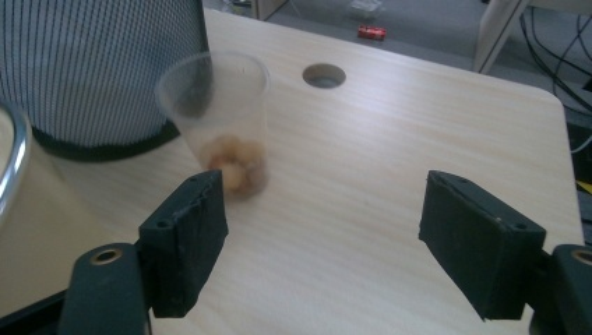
Prompt: Estimate depth: the surface at (274, 281). Answer in centimeters.
Response: 20.8 centimetres

Prompt: Straight-line distance, the surface at (261, 250) to the surface at (219, 161) (centimeters)?
Response: 7.1 centimetres

Prompt: I want to know how far the surface at (506, 35) is from the camera. Answer in centimeters.
Response: 125.6 centimetres

Prompt: At what distance from the camera does the surface at (137, 175) appear (centimeters)?
Response: 26.0 centimetres

Prompt: When you look at this photo, can you tell me which of the two, the surface at (123, 203) or the surface at (219, 161), is positioned farther away from the camera that took it?
Response: The surface at (123, 203)

Prompt: What depth does the camera see the surface at (261, 250) at (centimeters)?
Response: 22.1 centimetres

Prompt: How far is the surface at (349, 166) from where the picture was taken (centimeters)?
Response: 26.9 centimetres

Prompt: What is the true 3D distance from the surface at (349, 166) to the surface at (506, 35) (centimeters)?
Response: 140.2 centimetres

